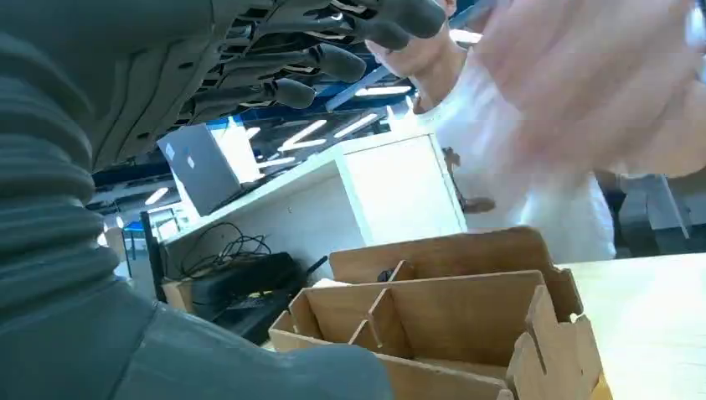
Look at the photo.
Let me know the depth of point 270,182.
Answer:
0.571m
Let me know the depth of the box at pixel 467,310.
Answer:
0.192m
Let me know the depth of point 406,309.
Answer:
0.220m
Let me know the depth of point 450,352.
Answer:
0.206m
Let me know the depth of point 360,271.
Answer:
0.286m
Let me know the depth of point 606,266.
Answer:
0.427m
